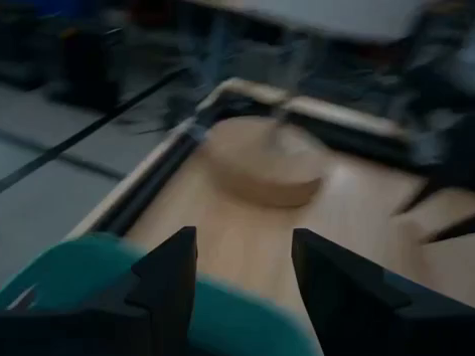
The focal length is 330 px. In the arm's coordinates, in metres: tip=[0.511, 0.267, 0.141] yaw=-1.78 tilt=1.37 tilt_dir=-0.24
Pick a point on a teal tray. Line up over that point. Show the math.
Teal tray: at (81, 272)
Where the gripper would land: below the picture
Gap right in the picture ≈ -0.077 m
Gap up in the picture ≈ 0.054 m
Picture right, in the arm's axes = (cos(yaw), sin(yaw)) = (cos(-1.78), sin(-1.78)) = (-0.208, -0.978)
Picture up, in the arm's axes = (-sin(yaw), cos(yaw)) = (0.978, -0.208)
Move = gap right * picture right + gap up * picture up = -0.077 * (-0.208, -0.978) + 0.054 * (0.978, -0.208) = (0.069, 0.064) m
Target = tip + move = (0.511, 0.267) + (0.069, 0.064) = (0.580, 0.331) m
Length of the move = sqrt(0.069^2 + 0.064^2) = 0.094 m
Lined up before the move (within 0.02 m)? 0.094 >= 0.02, so no
